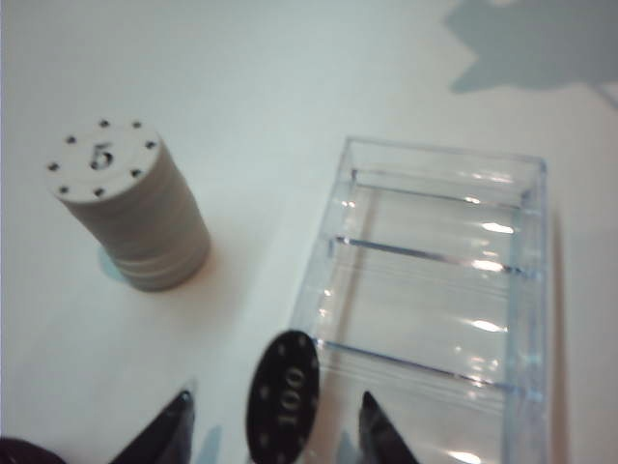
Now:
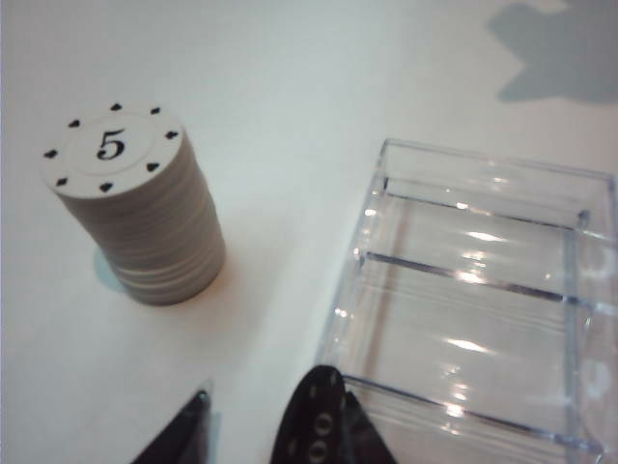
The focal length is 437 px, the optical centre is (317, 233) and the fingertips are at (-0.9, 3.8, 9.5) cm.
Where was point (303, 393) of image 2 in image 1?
[273, 351]
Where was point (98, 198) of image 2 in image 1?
[92, 202]
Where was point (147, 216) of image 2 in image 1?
[135, 214]
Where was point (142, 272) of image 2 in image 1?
[136, 262]
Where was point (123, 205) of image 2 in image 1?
[114, 206]
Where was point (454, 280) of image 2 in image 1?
[413, 258]
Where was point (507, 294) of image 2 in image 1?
[459, 268]
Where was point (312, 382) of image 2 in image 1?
[281, 342]
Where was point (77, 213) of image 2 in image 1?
[78, 214]
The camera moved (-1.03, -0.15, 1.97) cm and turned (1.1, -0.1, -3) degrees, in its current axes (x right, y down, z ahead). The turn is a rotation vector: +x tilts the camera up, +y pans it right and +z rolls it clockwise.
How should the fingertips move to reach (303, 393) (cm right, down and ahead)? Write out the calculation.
In image 1: (273, 351)
Lens distortion: small
Corrected for the turn = (273, 351) rotated by (-1.1, 0.1, 3) degrees = (267, 358)
Parallax in x = 267 - 303 = -36 px
Pixels from centre = 267 - 317 = -50 px
Depth = (focal length * move right - pixels from centre * move ahead) / parallax = (437 * (-1.03) - (-50) * 1.97) / (-36) = (-450.11 - (-98.5)) / (-36) = -351.61 / (-36) = 9.8 cm
Right of the camera = (x - centre x) * depth / focal length = (303 - 317) * 9.8 / 437 = -0.3 cm
Down from the camera = (y - centre y) * depth / focal length = (393 - 233) * 9.8 / 437 = 3.6 cm
Offset = (right, down, depth) - fingertips = (-0.3, 3.6, 9.8) - (-0.9, 3.8, 9.5) = (0.6, -0.2, 0.3) cm
Would closing now pinch that exact spot? yes
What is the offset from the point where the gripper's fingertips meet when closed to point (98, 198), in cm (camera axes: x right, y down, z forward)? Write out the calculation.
In image 1: (92, 202)
Lens distortion: small
Corrected for the turn = (92, 202) rotated by (-1.1, 0.1, 3) degrees = (95, 199)
Parallax in x = 95 - 98 = -3 px, too small to triangulate
Depth by eye ≈ 10.8 cm
Right of the camera = (x - centre x) * depth / focal length = (98 - 317) * 10.8 / 437 = -5.4 cm
Down from the camera = (y - centre y) * depth / focal length = (198 - 233) * 10.8 / 437 = -0.9 cm
Offset = (right, down, depth) - fingertips = (-5.4, -0.9, 10.8) - (-0.9, 3.8, 9.5) = (-4.5, -4.7, 1.3) cm
Would closing now pinch that exact spot? no
